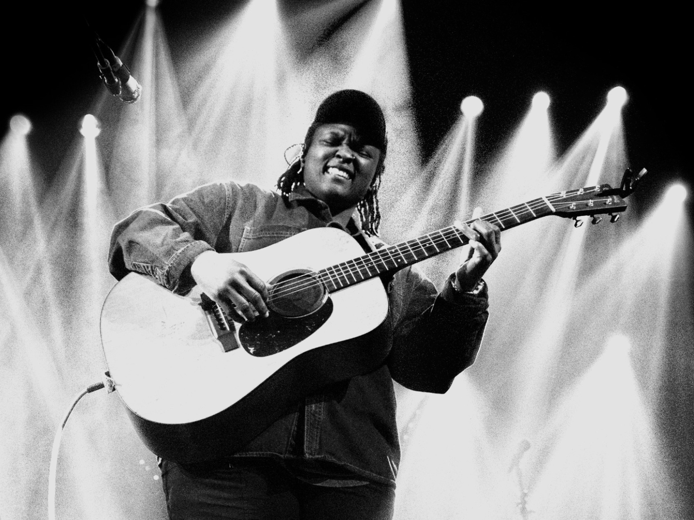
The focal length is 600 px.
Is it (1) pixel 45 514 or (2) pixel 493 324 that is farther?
(2) pixel 493 324

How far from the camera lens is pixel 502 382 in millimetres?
5368

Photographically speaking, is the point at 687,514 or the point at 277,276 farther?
the point at 687,514

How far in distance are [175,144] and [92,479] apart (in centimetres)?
254

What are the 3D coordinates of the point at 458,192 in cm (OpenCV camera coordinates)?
(97, -58, 525)

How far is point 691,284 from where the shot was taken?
18.8 ft

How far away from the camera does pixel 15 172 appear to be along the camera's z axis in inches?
176

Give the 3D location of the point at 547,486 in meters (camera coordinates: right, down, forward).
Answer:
(1.78, 2.03, 5.44)

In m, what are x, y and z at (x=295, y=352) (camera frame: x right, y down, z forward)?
(-0.17, 0.31, 1.99)

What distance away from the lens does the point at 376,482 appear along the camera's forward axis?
2048 mm

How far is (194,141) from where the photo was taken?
189 inches

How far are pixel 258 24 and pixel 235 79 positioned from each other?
538 millimetres

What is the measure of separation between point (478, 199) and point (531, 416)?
1973 millimetres

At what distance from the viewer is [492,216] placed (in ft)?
8.21

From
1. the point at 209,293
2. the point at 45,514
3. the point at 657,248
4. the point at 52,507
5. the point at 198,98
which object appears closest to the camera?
the point at 209,293

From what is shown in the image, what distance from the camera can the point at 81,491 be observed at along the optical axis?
3.55 metres

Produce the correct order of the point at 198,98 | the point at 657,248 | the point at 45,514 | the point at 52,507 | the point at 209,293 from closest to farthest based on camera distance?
the point at 209,293
the point at 52,507
the point at 45,514
the point at 198,98
the point at 657,248

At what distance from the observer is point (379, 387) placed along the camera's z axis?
91.0 inches

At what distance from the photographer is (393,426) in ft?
7.38

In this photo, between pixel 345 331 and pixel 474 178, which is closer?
pixel 345 331

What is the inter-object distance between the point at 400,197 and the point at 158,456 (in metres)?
3.50

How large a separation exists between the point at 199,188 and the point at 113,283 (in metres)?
2.20

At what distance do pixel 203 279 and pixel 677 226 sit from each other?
5.25 m
